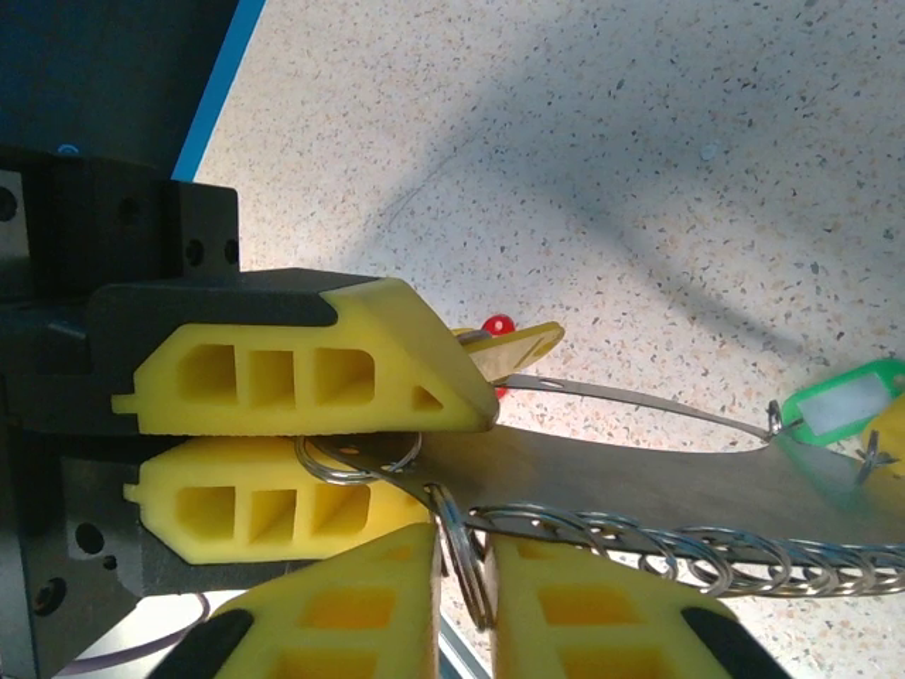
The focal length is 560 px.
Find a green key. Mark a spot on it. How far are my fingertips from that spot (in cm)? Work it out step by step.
Where the fingertips would meet: pixel (462, 550), depth ≈ 9.3 cm
Green key: pixel (846, 403), depth ≈ 21.2 cm
Forward = object depth − fingertip depth = 21.2 − 9.3 = 11.9 cm
Right of the fingertips ≈ 15.0 cm
Down from the fingertips ≈ -1.2 cm
Distance = √(forward² + right² + down²) = √(11.9² + 15.0² + (-1.2)²) = 19.2 cm
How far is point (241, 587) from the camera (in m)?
0.10
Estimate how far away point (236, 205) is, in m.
0.15
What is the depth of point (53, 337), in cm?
9.2
